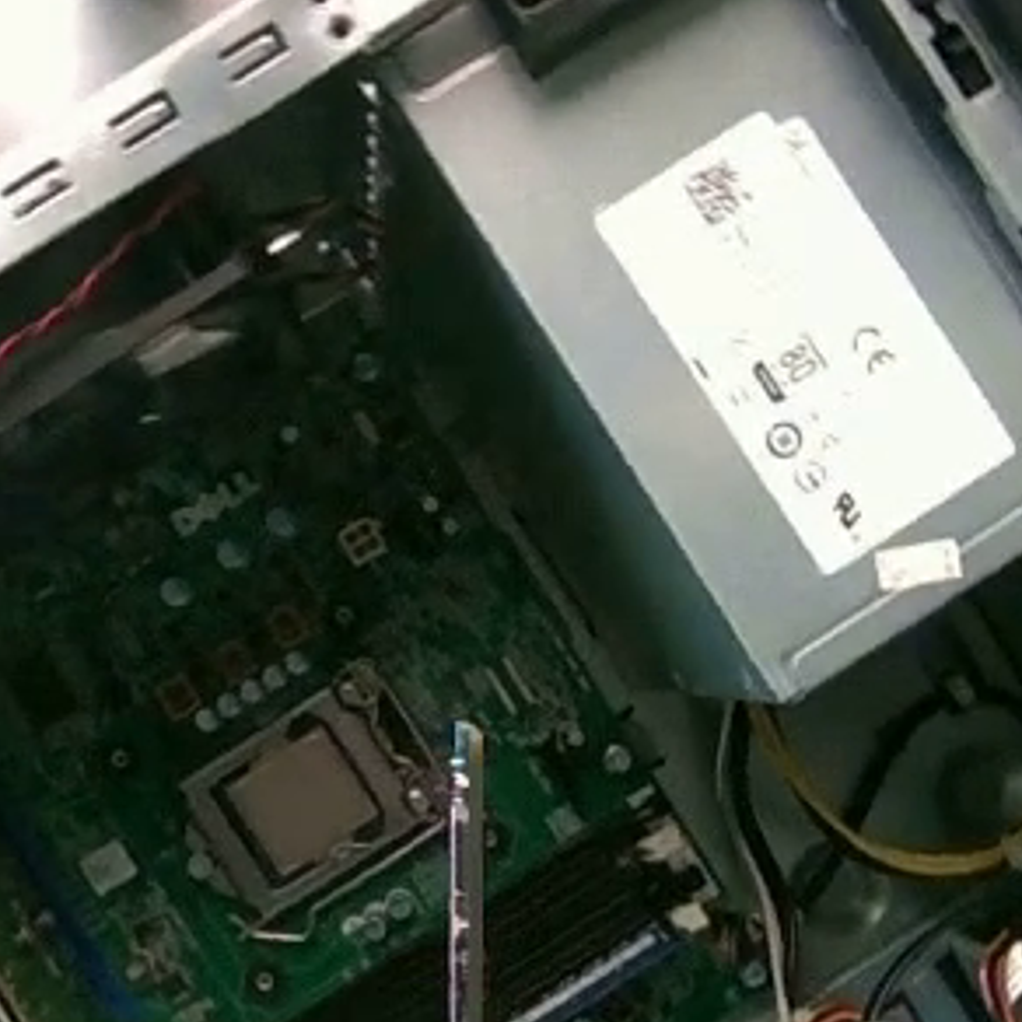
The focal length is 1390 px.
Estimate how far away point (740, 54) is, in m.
0.251
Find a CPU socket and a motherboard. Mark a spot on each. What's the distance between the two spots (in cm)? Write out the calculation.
CPU socket: at (327, 785), depth ≈ 38.9 cm
Motherboard: at (54, 785), depth ≈ 39.3 cm
Difference across the image ≈ 7.7 cm
Depth difference = 39.3 - 38.9 = 0.4 cm
Total distance = √(difference across the image² + depth difference²) = √(7.7² + 0.4²) = 7.7 cm
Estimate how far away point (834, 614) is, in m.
0.253
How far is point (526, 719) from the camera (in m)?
0.395
